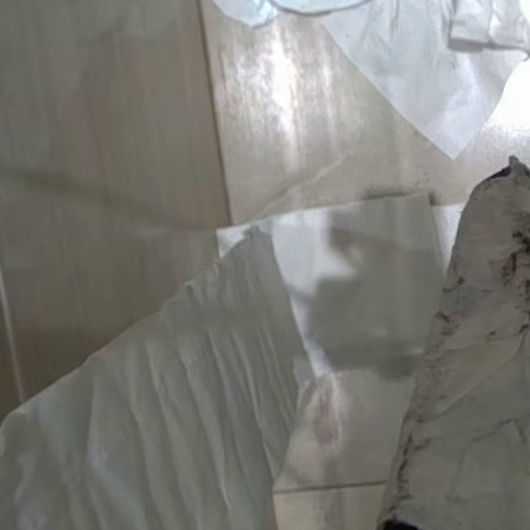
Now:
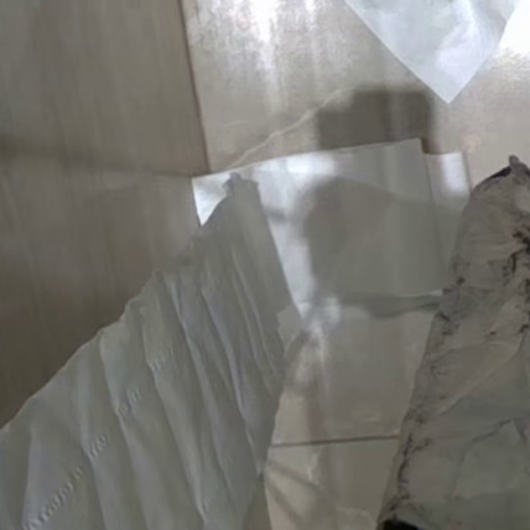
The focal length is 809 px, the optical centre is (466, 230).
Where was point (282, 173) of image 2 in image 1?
[299, 226]
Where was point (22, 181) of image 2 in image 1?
[72, 215]
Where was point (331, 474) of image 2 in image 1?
[343, 519]
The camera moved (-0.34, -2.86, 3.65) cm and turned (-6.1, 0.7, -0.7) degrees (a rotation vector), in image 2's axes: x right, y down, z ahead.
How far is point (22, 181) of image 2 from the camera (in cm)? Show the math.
In image 1: (72, 215)
Lens distortion: small
With the camera's turn undone = (72, 215) rotated by (6.1, -0.7, 0.7) degrees = (57, 123)
Parallax in y = 123 - 181 = -58 px
Pixels from centre = 123 - 230 = -107 px
Depth = (focal length × move down - pixels from centre × move ahead) / parallax = (809 × (-2.86) - (-107) × 3.65) / (-58) = (-2313.74 - (-390.55)) / (-58) = -1923.19 / (-58) = 33.2 cm
